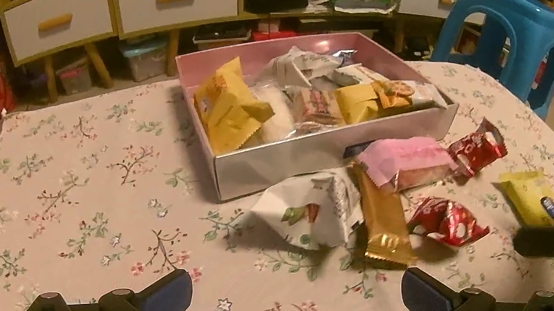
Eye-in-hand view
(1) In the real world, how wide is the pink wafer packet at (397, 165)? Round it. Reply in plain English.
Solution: Somewhere near 4cm.
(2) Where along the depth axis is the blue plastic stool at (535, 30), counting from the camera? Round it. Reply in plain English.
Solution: Approximately 59cm.
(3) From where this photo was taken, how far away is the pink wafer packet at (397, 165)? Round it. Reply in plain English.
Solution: 25cm.
